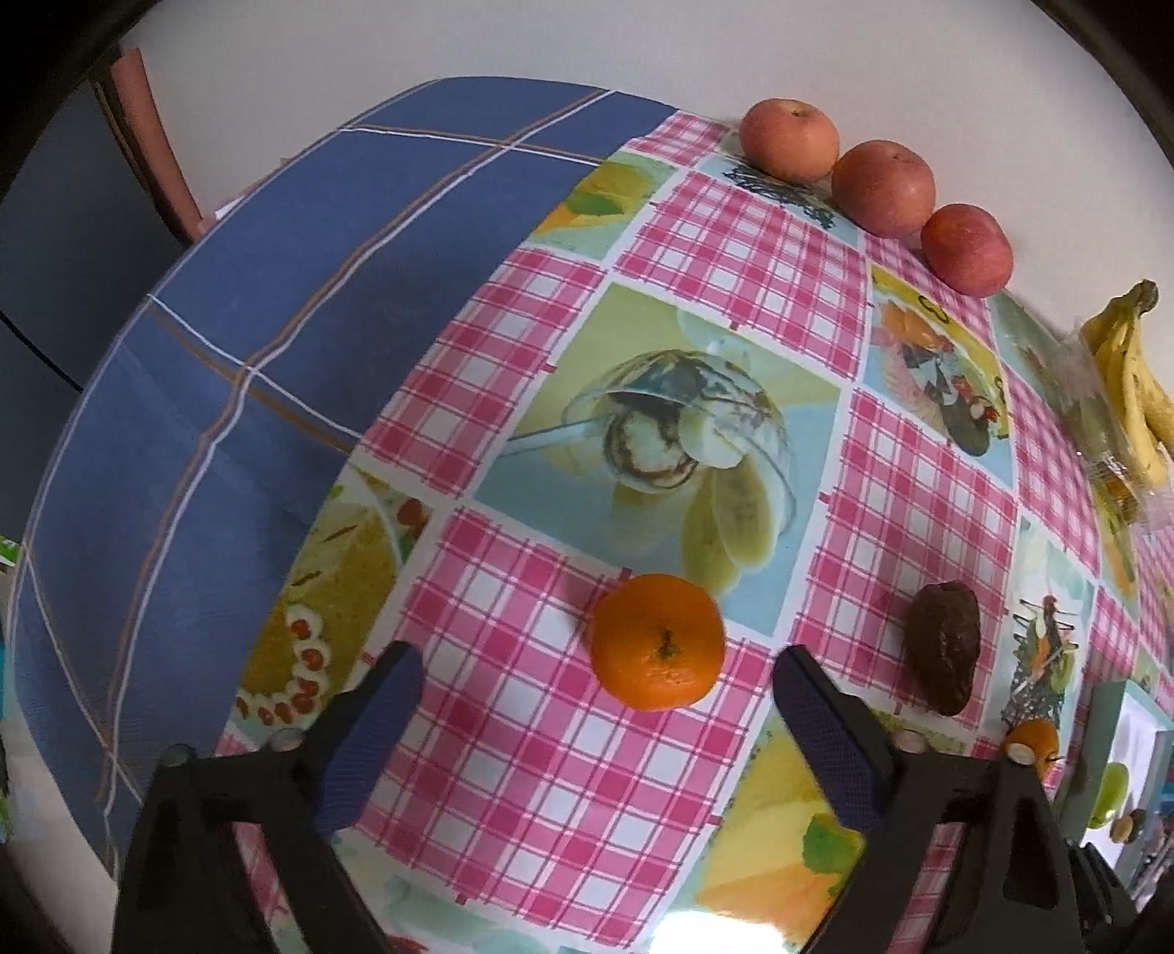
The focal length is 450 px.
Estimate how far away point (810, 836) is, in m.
0.120
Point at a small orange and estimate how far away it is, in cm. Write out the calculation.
Location: (658, 634)
Edges: (589, 645), (724, 638)
Span in the image = √((724 - 589)² + (645 - 638)²) = 135 px
True span ≈ 3.6 cm
Depth = focal length × true span / span in the image = 450 × 3.6 / 135 = 12.0 cm
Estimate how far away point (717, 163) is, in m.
0.230
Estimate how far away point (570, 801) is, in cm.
12.2
